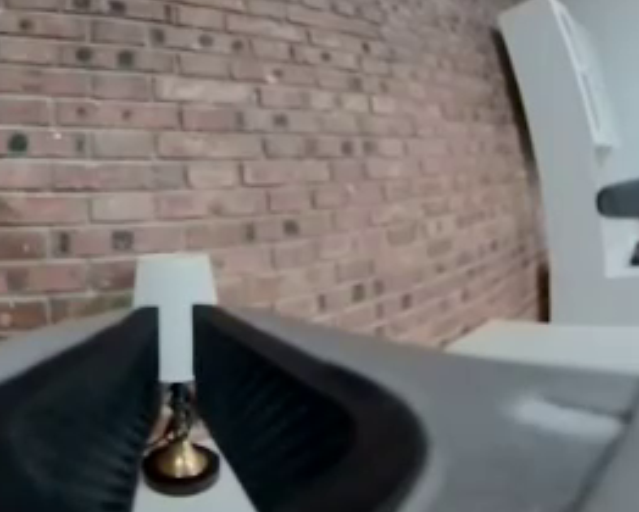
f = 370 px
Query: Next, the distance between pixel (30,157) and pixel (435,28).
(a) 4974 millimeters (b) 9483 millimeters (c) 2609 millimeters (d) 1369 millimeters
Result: (d)
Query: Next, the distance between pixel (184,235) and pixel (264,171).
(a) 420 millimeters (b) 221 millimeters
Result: (b)
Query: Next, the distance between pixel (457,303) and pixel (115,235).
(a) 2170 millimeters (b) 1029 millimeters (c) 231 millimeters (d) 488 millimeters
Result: (b)
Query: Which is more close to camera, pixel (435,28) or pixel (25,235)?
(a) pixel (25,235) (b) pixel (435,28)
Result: (a)
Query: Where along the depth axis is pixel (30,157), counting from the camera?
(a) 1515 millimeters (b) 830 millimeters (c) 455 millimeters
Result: (c)
